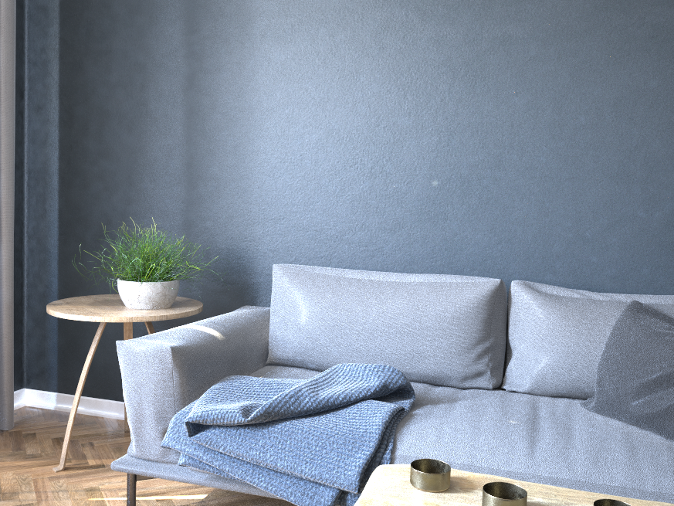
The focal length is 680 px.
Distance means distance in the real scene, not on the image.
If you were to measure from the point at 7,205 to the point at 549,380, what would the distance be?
2.26 meters

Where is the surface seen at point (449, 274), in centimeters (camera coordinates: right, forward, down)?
(44, 270, 8)

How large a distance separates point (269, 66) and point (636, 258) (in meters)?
1.63

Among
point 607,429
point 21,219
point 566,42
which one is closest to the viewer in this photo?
point 607,429

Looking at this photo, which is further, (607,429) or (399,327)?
(399,327)

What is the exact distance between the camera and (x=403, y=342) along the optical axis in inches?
93.0

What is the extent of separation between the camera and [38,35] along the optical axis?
3185 mm

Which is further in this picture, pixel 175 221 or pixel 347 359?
pixel 175 221

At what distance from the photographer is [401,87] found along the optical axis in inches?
107

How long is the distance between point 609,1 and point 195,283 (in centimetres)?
199

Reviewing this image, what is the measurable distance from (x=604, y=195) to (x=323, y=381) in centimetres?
125

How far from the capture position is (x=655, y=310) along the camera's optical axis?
2.17m

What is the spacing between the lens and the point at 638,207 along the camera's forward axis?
2496 mm

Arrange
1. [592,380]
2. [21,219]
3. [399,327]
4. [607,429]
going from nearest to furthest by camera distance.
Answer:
[607,429] → [592,380] → [399,327] → [21,219]

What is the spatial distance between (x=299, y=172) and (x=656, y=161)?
1.35m

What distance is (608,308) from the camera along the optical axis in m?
2.23

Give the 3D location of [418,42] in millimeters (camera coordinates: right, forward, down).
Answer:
(320, 2682, -823)

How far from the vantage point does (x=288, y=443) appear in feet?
6.23

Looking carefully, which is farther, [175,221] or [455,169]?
[175,221]

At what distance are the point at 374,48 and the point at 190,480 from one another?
175cm

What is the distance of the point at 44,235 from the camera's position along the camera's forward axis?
3.24m

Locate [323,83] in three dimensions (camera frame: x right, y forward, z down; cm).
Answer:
(-5, 280, -69)

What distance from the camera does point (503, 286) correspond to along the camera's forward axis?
2.39 meters
